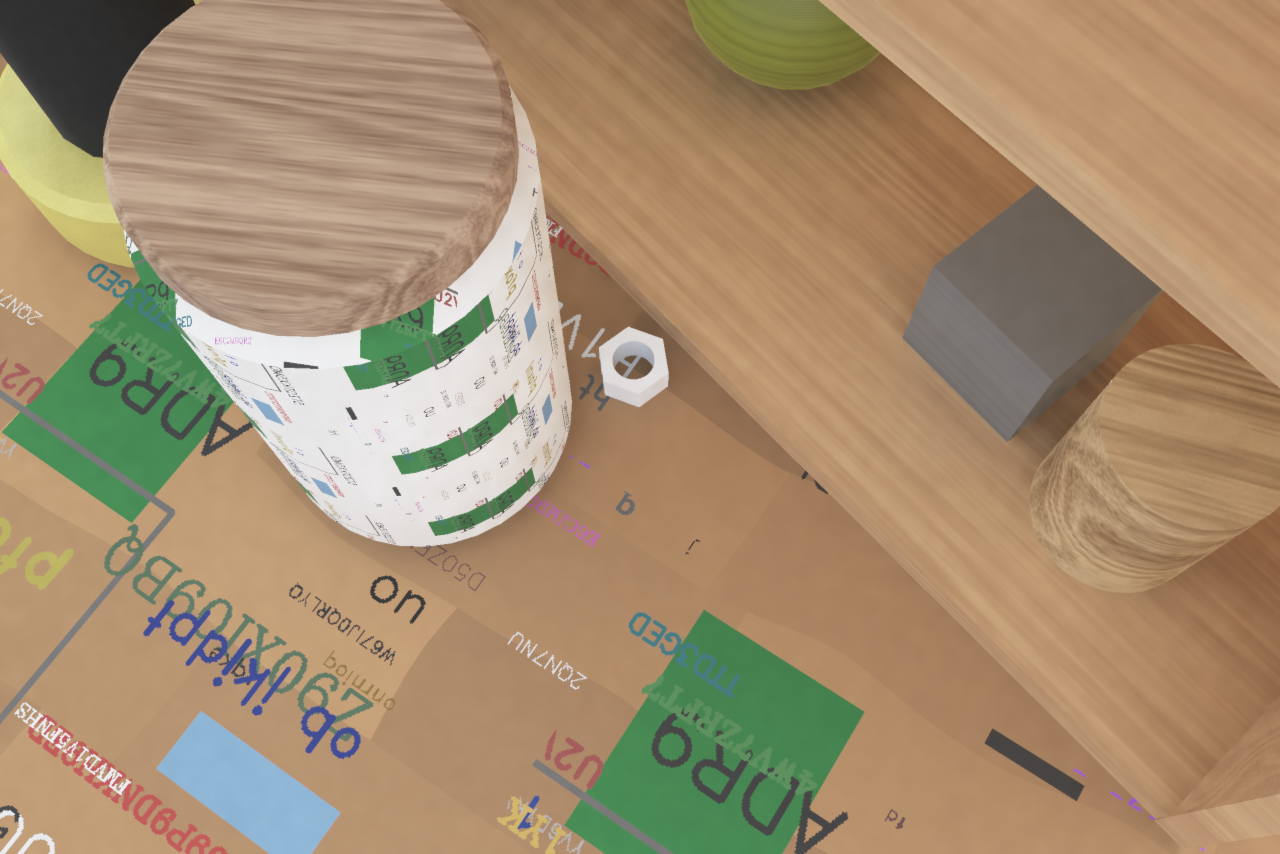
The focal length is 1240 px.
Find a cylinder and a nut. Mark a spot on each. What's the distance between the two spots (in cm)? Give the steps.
Cylinder: at (1160, 469), depth ≈ 29.0 cm
Nut: at (632, 347), depth ≈ 37.2 cm
Offset in the image plane ≈ 12.9 cm
Depth offset = 37.2 - 29.0 = 8.2 cm
Straight-line distance = √(offset in the image plane² + depth offset²) = √(12.9² + 8.2²) = 15.3 cm
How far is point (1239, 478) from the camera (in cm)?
28.9
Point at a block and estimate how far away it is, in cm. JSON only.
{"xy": [1026, 311], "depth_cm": 32.4}
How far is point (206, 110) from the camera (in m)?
0.236
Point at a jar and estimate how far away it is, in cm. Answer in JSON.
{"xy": [353, 251], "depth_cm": 22.4}
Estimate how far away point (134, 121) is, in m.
0.235
